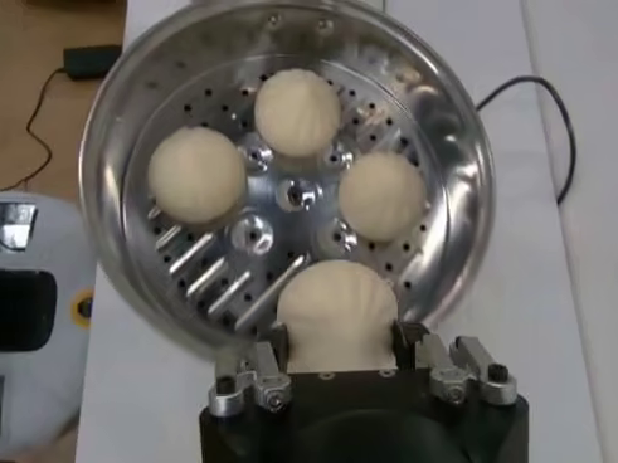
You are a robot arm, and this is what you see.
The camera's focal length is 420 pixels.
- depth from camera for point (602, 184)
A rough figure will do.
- roughly 52 centimetres
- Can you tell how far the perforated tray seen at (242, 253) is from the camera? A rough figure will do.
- roughly 35 centimetres
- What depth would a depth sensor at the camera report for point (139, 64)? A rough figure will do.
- roughly 31 centimetres
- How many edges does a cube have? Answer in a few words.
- Twelve edges
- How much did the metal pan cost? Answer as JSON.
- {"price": null, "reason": "can't tell from the photo"}
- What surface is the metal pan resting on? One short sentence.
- It rests on a smooth white surface.
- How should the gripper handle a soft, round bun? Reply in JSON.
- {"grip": "gentle, from both sides", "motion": "lift slowly straight up", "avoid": "squeezing hard"}
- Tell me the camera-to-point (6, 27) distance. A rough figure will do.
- roughly 140 centimetres
